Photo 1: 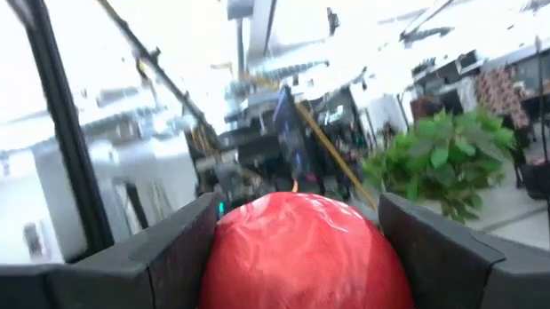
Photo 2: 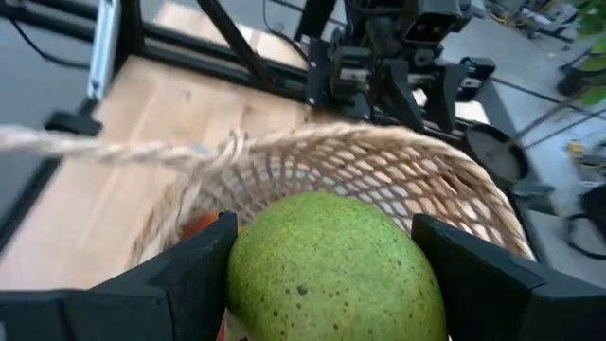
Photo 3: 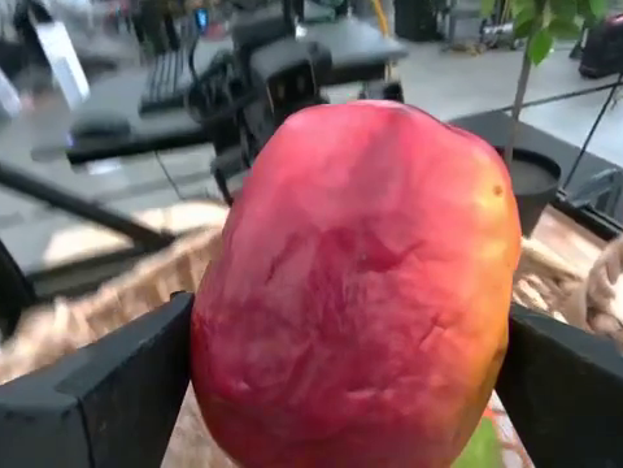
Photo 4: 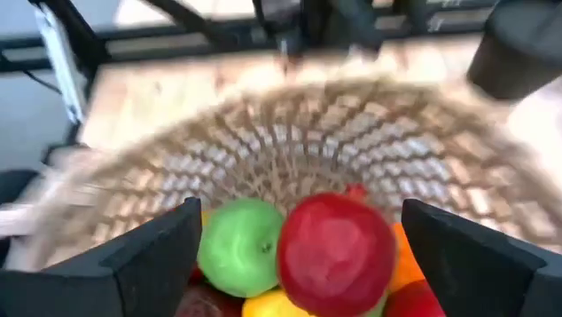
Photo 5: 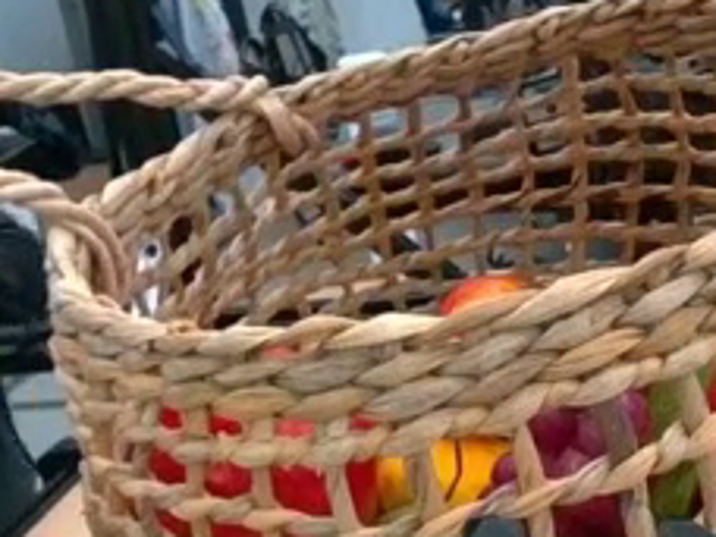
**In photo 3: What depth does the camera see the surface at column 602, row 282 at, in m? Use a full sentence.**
The surface at column 602, row 282 lies at roughly 0.17 m from the camera.

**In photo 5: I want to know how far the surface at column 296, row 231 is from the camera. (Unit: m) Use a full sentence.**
The distance between the lens and the surface at column 296, row 231 is 0.45 m.

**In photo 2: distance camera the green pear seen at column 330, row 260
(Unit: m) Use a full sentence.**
The green pear seen at column 330, row 260 lies at roughly 0.08 m from the camera.

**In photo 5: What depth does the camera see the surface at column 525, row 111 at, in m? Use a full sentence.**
From where the picture was taken, the surface at column 525, row 111 is about 0.46 m away.

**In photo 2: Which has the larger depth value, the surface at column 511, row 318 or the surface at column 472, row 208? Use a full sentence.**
Between the surface at column 511, row 318 and the surface at column 472, row 208, the object deeper in the scene is the surface at column 472, row 208.

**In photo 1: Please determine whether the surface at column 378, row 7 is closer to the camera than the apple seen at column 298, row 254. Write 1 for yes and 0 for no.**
0

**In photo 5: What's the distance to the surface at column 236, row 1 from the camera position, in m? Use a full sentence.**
The picture puts the surface at column 236, row 1 at a depth of 4.99 m.

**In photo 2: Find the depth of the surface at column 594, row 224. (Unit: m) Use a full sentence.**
The surface at column 594, row 224 lies at roughly 2.17 m from the camera.

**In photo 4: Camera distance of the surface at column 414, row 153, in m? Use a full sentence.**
The surface at column 414, row 153 is at a depth of 0.27 m.

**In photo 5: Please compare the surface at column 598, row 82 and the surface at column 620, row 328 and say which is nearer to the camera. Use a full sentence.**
Out of the surface at column 598, row 82 and the surface at column 620, row 328, closest to the camera is the surface at column 620, row 328.

